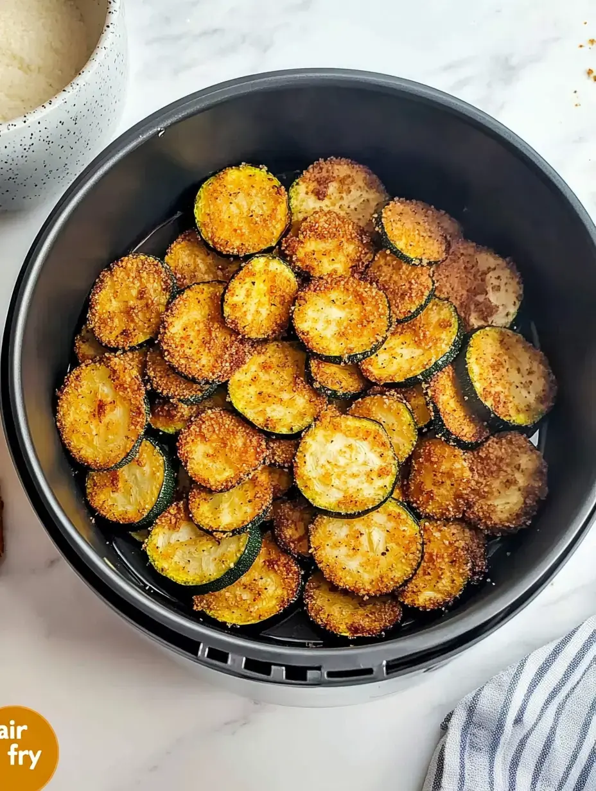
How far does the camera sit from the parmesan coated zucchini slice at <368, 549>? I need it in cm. approx. 54.3 cm
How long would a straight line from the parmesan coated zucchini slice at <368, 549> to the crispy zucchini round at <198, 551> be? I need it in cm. approx. 7.1 cm
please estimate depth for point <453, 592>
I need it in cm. approx. 54.3 cm
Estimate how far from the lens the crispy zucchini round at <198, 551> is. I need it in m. approx. 0.544 m
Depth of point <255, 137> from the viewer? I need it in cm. approx. 57.0 cm
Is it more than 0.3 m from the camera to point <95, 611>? yes
